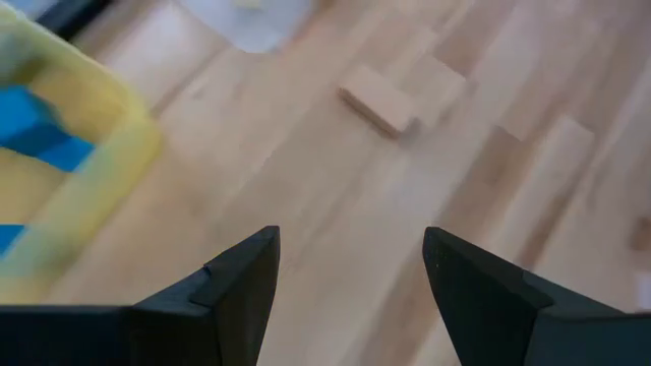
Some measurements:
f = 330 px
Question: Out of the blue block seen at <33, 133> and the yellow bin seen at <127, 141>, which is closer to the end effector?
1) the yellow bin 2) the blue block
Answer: 1

